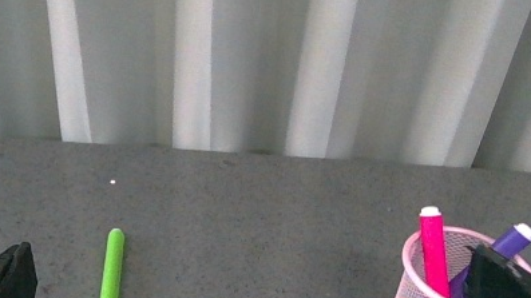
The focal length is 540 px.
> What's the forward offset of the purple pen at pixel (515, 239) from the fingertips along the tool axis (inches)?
7.3 in
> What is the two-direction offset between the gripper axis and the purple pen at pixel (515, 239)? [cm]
19.3 cm right, 14.5 cm down
